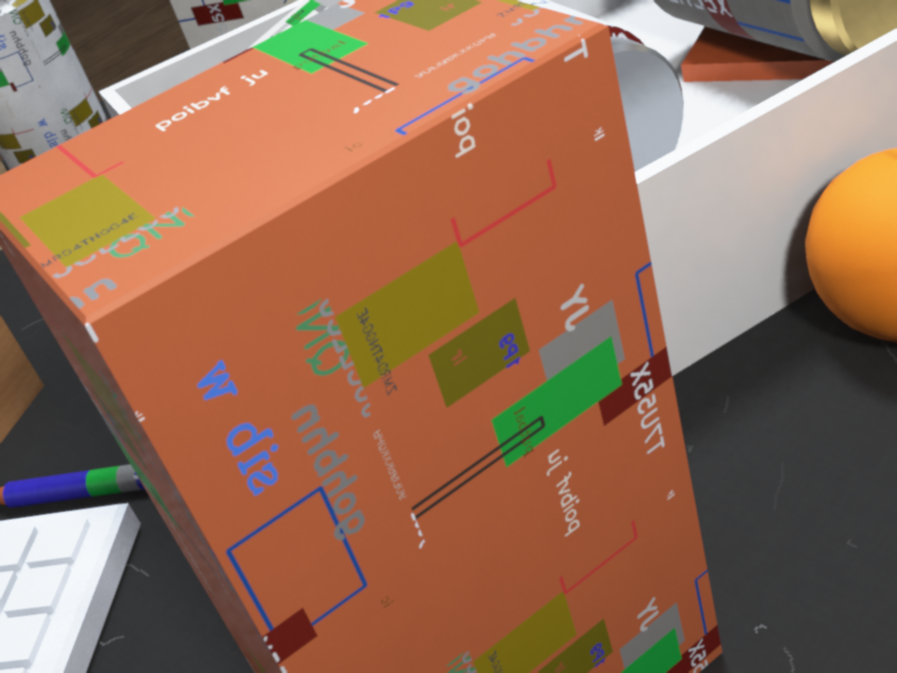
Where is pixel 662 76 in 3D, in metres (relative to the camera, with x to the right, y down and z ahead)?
(0.080, -0.098, 0.429)

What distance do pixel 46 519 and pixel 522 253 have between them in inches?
9.66

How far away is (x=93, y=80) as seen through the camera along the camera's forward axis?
255.3 centimetres

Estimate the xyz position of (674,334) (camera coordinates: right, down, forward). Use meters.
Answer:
(0.073, -0.001, 0.367)

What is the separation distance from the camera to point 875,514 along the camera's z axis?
1.019 ft

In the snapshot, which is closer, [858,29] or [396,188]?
[396,188]

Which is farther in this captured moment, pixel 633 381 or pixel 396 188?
pixel 633 381

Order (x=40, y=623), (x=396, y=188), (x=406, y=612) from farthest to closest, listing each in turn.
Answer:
(x=40, y=623) > (x=406, y=612) > (x=396, y=188)

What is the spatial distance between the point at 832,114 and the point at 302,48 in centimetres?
20.9

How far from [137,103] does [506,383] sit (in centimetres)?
35.5

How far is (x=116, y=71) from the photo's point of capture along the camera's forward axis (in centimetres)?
256.3

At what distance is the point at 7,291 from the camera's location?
541 millimetres

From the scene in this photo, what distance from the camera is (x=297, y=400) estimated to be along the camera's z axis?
181 mm

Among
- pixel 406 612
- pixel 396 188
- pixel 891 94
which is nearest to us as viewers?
pixel 396 188

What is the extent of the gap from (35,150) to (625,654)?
0.462 m

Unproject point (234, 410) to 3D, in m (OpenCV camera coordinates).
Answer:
(-0.033, 0.011, 0.175)

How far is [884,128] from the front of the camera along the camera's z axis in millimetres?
373

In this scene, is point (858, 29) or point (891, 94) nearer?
point (891, 94)

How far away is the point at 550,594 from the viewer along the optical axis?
0.782ft

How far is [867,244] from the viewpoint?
0.329 m

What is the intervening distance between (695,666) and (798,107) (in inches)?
6.79

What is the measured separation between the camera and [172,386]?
167 mm

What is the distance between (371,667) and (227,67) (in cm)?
11.7
